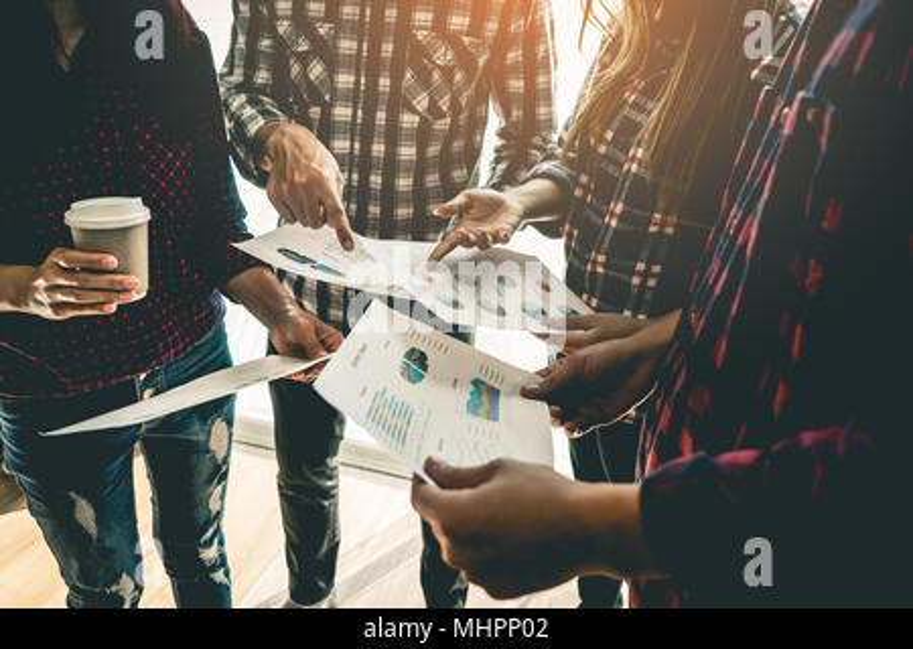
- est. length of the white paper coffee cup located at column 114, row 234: 11.9 centimeters
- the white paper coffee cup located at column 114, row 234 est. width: 7.3 centimeters
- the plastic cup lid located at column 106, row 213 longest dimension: 8.9 centimeters
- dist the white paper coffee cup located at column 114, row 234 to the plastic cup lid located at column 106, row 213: 2.5 centimeters
